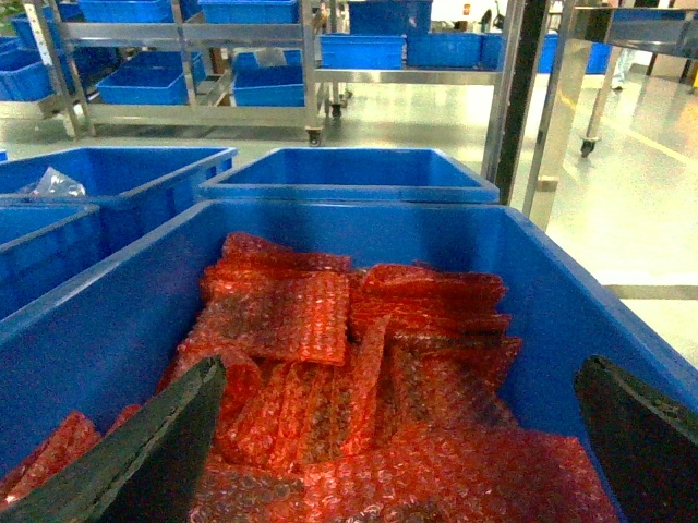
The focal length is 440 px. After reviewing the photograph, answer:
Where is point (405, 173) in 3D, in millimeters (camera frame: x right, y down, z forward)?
(104, -209, 940)

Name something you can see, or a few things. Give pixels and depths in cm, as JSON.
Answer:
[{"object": "dark post", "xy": [518, 98], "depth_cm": 70.6}]

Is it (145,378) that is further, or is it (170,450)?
(145,378)

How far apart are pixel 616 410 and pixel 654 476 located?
0.041 feet

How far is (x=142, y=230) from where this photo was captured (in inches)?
22.33

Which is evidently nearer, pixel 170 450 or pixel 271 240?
pixel 170 450

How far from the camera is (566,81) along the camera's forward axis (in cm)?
67.5

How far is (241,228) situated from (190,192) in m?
0.263

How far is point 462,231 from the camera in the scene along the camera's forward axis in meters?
0.503

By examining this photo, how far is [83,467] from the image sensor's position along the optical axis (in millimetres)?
65

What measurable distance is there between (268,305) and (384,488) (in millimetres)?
213

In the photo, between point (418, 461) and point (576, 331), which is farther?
point (576, 331)

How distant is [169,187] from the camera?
0.632m

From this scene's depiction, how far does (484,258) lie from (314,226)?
198 mm

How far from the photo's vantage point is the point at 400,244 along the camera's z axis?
1.678ft

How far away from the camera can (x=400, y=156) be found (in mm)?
929

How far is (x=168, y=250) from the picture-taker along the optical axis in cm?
38.7

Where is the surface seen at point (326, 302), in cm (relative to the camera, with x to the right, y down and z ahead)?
(-2.7, 2.9, 40.1)
